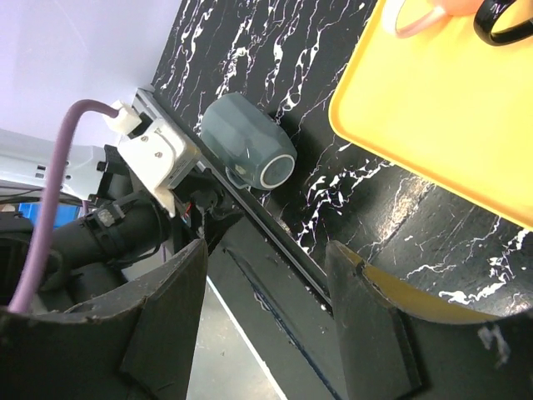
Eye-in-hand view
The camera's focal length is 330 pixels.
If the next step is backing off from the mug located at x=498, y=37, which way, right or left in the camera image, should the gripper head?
left
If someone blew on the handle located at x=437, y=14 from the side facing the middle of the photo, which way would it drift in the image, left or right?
right
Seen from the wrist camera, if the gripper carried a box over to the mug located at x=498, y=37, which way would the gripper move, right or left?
right
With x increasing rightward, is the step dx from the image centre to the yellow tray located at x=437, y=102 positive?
yes
